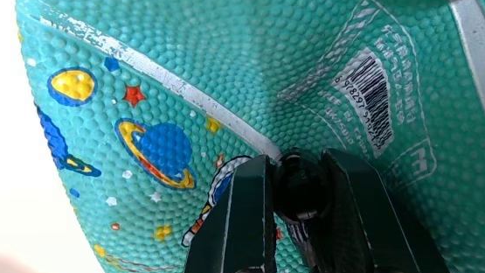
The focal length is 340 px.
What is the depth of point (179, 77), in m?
0.087
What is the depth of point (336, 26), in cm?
7.8
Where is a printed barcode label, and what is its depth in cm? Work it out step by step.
Position in the image: (366, 101)
Edge pixels: (350, 61), (394, 136)
Size in pixels = √((394 - 350)² + (136 - 61)²) = 87 px
Real size ≈ 2.1 cm
Depth = focal length × real size / size in pixels = 340 × 2.1 / 87 = 8.2 cm
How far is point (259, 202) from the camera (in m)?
0.074
